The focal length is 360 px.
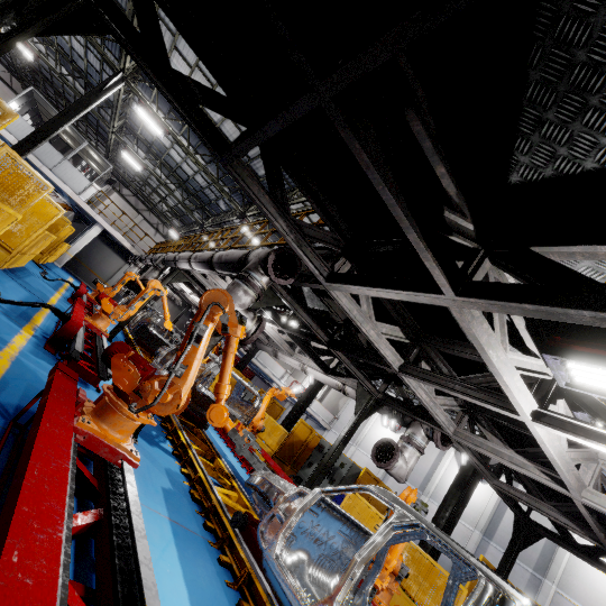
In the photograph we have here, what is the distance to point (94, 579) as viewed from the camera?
2.70 m

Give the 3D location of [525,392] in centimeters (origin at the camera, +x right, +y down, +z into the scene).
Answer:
(242, 96, 397)

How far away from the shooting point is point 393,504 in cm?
369

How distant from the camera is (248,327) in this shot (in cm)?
566

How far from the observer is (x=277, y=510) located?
429 centimetres

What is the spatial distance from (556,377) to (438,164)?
2673 mm

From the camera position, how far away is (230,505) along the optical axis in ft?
18.9

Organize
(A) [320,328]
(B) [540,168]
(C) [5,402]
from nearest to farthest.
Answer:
(B) [540,168] → (C) [5,402] → (A) [320,328]

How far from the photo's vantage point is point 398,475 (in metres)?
7.09

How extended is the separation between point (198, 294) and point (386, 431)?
2307 cm

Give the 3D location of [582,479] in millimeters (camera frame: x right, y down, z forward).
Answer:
(3725, 2339, 4923)

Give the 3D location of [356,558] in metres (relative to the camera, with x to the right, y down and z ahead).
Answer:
(0.48, 2.30, 3.35)

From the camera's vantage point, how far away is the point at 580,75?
2.03m

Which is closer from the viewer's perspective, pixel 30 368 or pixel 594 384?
pixel 594 384

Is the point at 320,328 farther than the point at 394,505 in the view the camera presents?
Yes

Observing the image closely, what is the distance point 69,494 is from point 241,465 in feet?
28.1

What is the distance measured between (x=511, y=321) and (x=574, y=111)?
102 inches

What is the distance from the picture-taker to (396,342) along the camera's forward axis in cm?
625

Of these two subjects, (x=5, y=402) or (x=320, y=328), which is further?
(x=320, y=328)

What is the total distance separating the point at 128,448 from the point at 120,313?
7.08m

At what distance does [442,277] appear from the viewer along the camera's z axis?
3.01 m

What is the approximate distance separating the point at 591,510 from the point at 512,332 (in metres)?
3.28

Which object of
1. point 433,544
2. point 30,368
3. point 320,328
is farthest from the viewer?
point 320,328
